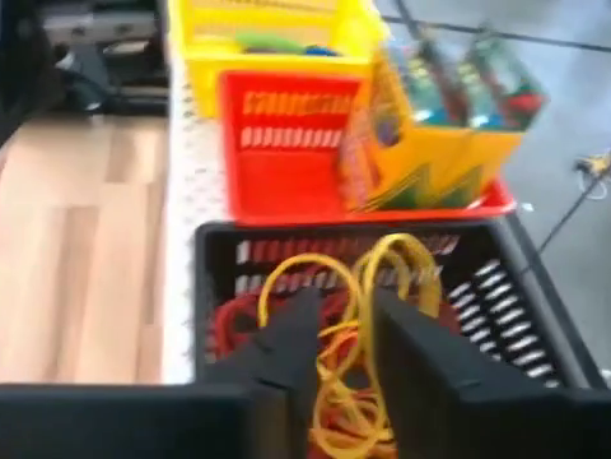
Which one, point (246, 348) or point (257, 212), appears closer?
point (246, 348)

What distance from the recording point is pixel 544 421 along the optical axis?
41mm

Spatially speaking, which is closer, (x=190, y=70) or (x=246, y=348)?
(x=246, y=348)

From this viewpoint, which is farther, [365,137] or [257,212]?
[257,212]

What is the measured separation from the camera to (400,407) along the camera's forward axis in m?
0.085

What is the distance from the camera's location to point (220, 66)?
256 mm

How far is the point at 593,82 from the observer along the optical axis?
2594 mm

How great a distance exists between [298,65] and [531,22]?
3418mm

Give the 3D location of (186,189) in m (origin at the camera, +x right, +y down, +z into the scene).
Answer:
(-0.074, -0.025, 0.258)

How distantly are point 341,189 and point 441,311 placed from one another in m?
0.099

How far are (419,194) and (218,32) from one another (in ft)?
0.739

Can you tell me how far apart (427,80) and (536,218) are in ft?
5.855

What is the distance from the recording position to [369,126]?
0.225 m

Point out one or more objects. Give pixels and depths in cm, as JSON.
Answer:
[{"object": "upright crayon box", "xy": [451, 121], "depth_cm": 18.2}]

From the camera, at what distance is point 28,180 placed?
1.322 ft

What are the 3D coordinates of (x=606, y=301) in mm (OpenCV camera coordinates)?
(1143, 273, 1525)

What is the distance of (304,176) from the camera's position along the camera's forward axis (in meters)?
0.282

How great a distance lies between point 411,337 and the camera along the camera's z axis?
77 millimetres
